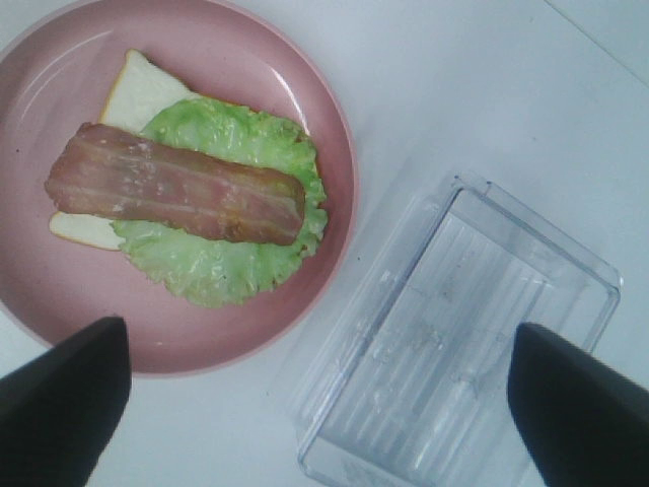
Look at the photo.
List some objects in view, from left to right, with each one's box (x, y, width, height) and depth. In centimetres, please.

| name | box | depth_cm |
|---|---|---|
| pink plate | [0, 0, 357, 373] | 27.2 |
| bacon slice | [45, 124, 259, 121] | 25.9 |
| white bread slice | [49, 49, 147, 202] | 27.0 |
| green lettuce leaf | [113, 96, 215, 211] | 27.9 |
| clear plastic container | [292, 176, 329, 311] | 34.3 |

